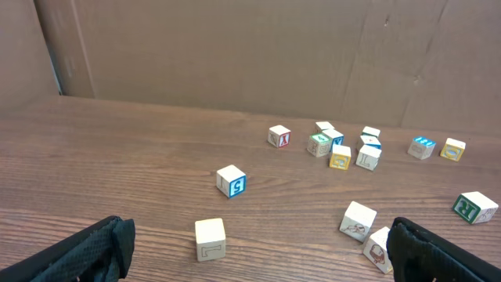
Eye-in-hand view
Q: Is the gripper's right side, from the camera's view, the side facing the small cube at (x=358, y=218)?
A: Yes.
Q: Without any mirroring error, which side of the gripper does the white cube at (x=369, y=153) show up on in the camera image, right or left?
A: Right.
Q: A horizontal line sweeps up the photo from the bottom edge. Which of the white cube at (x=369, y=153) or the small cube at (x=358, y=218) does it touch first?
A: The small cube.
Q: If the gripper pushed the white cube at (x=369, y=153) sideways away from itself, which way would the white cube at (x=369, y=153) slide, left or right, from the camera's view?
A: Right.
